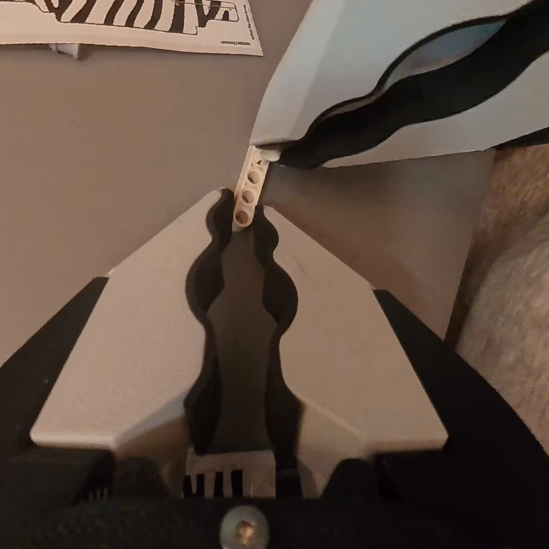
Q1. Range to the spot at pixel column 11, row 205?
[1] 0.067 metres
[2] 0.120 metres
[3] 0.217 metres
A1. [2] 0.120 metres

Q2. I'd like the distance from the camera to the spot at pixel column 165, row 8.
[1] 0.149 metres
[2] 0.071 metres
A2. [1] 0.149 metres

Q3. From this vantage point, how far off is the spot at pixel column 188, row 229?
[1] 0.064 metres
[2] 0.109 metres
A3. [2] 0.109 metres

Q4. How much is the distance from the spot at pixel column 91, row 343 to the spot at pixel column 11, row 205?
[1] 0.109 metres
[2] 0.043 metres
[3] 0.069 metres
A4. [3] 0.069 metres

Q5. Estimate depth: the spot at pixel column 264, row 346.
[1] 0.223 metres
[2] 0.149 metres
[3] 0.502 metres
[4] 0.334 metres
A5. [2] 0.149 metres

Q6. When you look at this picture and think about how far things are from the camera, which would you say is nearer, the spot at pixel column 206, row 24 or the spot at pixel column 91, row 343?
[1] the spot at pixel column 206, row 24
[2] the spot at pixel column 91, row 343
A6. [2] the spot at pixel column 91, row 343

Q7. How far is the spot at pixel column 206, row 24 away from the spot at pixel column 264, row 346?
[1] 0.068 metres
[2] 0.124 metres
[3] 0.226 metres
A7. [2] 0.124 metres

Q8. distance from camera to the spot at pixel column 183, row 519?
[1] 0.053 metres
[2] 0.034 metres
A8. [1] 0.053 metres

